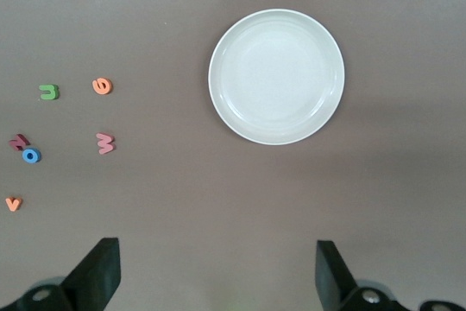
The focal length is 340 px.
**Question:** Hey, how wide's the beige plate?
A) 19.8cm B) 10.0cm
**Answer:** A

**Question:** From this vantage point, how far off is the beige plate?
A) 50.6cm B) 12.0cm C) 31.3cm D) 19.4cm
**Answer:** A

